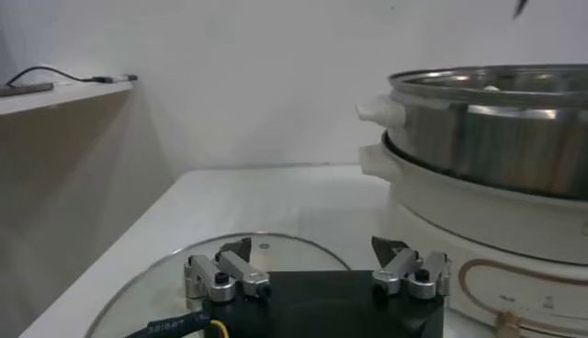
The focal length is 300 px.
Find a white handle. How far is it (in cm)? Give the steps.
Pixel: (382, 110)
Endpoints: (356, 111), (404, 111)
Size in the image = 404 - 356 = 48 px
True size ≈ 4.8 cm
Distance = focal length * true size / size in the image = 300 * 4.8 / 48 = 30.0 cm
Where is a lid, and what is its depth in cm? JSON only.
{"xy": [150, 299], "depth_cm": 34.2}
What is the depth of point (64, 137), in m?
0.74
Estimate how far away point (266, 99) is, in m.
0.67
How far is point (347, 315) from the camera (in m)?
0.14
